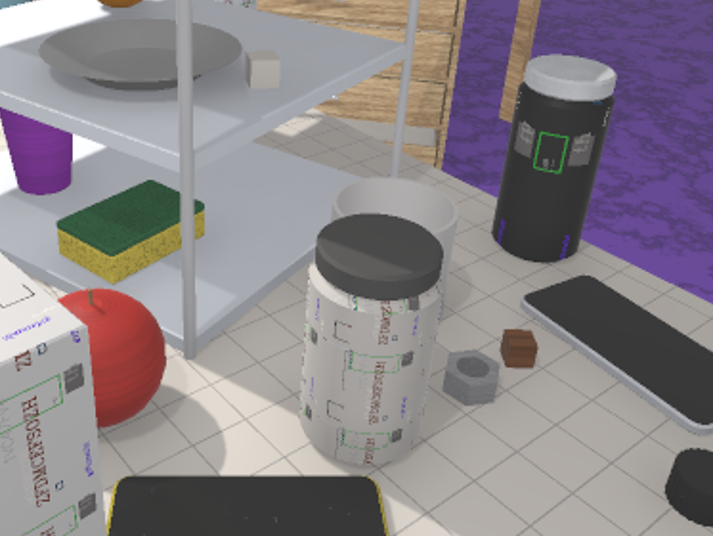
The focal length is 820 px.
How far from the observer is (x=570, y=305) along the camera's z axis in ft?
2.033

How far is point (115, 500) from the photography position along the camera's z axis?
0.426 meters

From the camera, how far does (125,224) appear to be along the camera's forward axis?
596 mm

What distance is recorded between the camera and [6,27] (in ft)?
2.121

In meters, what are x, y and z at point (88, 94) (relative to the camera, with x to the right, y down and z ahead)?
(-0.182, -0.117, 0.536)

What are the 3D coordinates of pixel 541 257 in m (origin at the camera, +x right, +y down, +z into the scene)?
(0.145, -0.009, 0.673)

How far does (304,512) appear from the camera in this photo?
435 mm

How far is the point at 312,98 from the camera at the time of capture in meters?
0.568

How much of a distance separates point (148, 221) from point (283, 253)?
10.8 cm

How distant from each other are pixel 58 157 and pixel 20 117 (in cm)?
4.9

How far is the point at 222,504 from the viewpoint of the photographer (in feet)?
1.420

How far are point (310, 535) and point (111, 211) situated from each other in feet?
1.000

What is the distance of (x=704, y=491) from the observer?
0.460 m

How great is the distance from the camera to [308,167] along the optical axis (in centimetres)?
77.1

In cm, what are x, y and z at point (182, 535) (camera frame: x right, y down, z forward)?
(-8.7, 13.3, 41.4)
